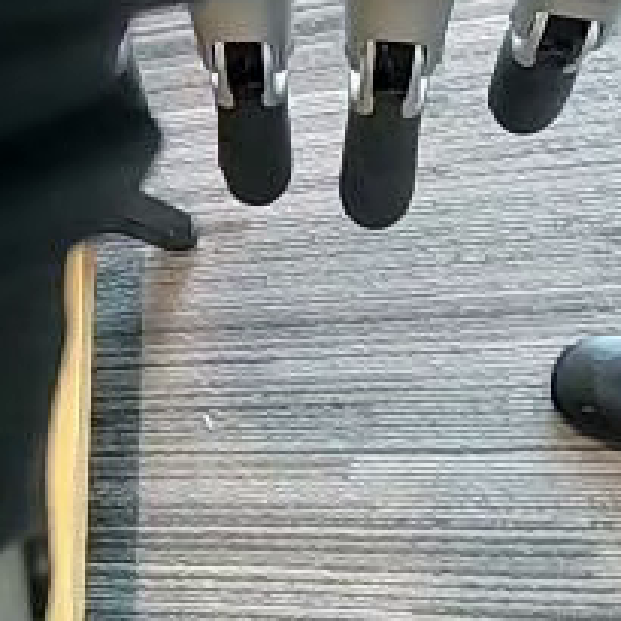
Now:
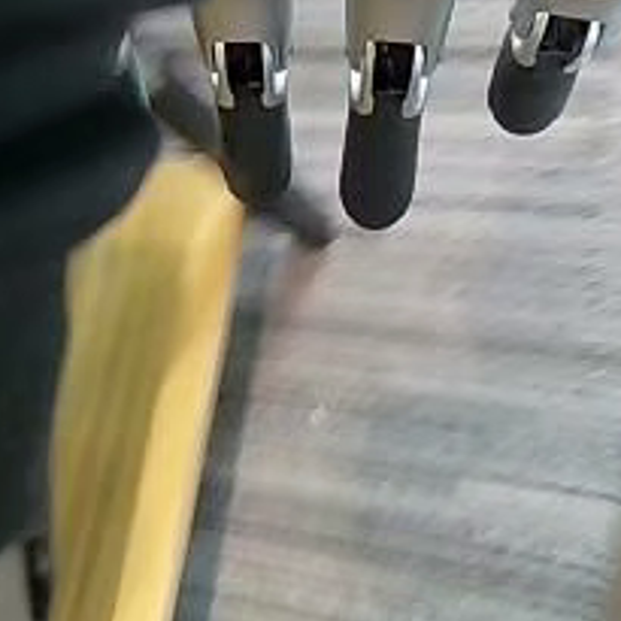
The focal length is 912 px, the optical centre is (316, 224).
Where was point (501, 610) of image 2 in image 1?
[412, 581]
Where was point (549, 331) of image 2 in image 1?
[421, 296]
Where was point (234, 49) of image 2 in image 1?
on the gripper
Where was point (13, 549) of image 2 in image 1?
on the gripper
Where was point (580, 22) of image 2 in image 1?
on the gripper
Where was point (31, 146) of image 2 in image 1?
on the gripper
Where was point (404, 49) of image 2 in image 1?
on the gripper
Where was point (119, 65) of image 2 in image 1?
on the gripper
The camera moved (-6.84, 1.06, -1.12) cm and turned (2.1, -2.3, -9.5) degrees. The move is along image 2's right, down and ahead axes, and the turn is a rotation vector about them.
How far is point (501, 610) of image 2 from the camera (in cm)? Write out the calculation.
Same point in image 1: (412, 581)
Lens distortion: small
Without the rotation = (412, 581) rotated by (-2.1, 2.3, 9.5) degrees = (386, 636)
Disparity in x = 386 − 501 = -115 px
Pixels from centre = 386 − 316 = 70 px
Depth = (focal length × move right − pixels from centre × move ahead) / disparity = (912 × (-6.84) − 70 × (-1.12)) / (-115) = (-6238.08 − (-78.4)) / (-115) = -6159.68 / (-115) = 53.6 cm
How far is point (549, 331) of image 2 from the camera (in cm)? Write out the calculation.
Same point in image 1: (421, 296)
Lens distortion: small
Without the rotation = (421, 296) rotated by (-2.1, 2.3, 9.5) degrees = (442, 350)
Disparity in x = 442 − 549 = -107 px
Pixels from centre = 442 − 316 = 126 px
Depth = (focal length × move right − pixels from centre × move ahead) / disparity = (912 × (-6.84) − 126 × (-1.12)) / (-107) = (-6238.08 − (-141.12)) / (-107) = -6096.96 / (-107) = 57.0 cm
